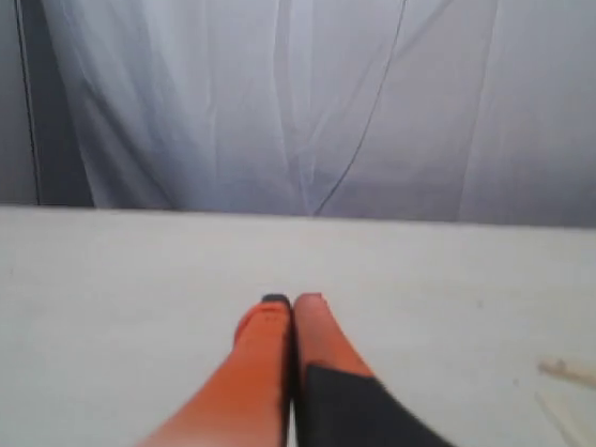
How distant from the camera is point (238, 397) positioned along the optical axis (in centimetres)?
7.7

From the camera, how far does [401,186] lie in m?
0.859

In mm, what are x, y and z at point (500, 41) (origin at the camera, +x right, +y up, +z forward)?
(286, 259, 742)

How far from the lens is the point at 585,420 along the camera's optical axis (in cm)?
41.9

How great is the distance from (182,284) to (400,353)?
9.03 inches

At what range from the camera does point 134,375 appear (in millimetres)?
427

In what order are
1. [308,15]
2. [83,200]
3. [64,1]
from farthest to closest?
[83,200], [64,1], [308,15]

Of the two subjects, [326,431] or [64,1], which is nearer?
[326,431]

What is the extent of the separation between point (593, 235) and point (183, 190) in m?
0.630

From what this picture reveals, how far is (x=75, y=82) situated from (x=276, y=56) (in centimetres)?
35.8

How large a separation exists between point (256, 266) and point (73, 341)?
20.8 cm

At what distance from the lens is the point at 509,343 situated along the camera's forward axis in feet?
1.656

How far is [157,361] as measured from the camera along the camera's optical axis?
0.443 m

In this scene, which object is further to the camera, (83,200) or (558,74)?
(83,200)

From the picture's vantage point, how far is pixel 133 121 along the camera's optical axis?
0.861 m

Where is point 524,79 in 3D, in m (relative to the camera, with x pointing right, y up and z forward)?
(0.330, 0.210, 0.767)

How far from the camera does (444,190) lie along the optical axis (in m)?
0.858

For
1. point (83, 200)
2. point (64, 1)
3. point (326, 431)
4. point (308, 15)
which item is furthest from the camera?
point (83, 200)

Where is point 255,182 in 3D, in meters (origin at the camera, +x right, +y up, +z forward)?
(-0.071, 0.069, 0.869)

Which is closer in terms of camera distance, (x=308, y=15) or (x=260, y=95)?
(x=308, y=15)

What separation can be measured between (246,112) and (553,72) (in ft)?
1.489

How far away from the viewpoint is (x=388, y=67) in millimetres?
768

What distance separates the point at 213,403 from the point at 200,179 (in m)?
0.823
